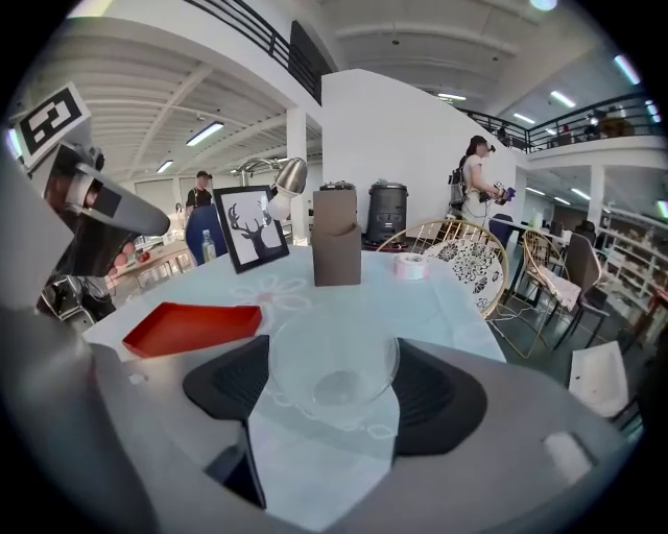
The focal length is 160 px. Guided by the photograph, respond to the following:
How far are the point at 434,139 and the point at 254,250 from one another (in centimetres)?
329.0

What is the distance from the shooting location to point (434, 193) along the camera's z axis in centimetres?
230.9

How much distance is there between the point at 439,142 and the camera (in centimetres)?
198.7

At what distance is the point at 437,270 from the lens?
30.1cm

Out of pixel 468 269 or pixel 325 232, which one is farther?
pixel 468 269

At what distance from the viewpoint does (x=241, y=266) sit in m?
0.331

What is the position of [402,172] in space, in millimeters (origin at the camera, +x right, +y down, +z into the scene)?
(1234, -1553, 2387)

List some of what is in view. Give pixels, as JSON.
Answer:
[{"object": "tray", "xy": [187, 325]}, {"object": "clear cup", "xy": [332, 365]}]

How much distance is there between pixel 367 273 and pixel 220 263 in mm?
387

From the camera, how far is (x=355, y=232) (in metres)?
0.249

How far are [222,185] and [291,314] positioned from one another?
6488 millimetres

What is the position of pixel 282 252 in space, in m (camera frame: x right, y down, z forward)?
(-0.131, -0.024, 0.411)

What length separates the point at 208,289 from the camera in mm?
267

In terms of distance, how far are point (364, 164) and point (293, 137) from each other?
4.288 ft

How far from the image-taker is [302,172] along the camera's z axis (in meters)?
0.258

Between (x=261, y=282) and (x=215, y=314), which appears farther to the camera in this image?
(x=261, y=282)

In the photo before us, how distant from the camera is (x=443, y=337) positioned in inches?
6.05

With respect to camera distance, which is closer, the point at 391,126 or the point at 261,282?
the point at 261,282
